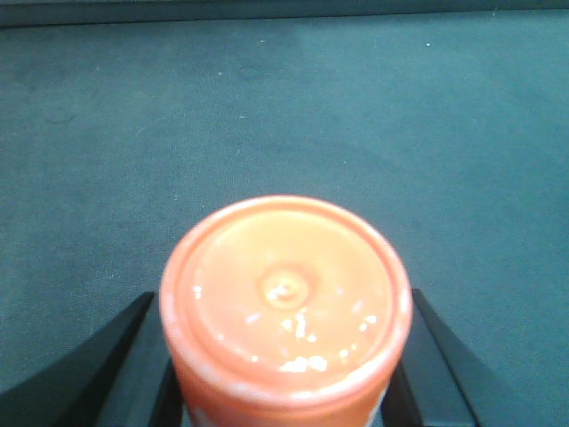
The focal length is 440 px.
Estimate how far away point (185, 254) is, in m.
0.09
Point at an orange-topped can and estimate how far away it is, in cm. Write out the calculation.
Pixel: (285, 294)
Endpoints: (161, 311), (411, 311)
Size in the image = 411 - 161 = 250 px
Real size ≈ 4.6 cm
Depth = focal length * real size / size in the image = 440 * 4.6 / 250 = 8.1 cm
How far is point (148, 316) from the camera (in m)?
0.10
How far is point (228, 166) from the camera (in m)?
0.60
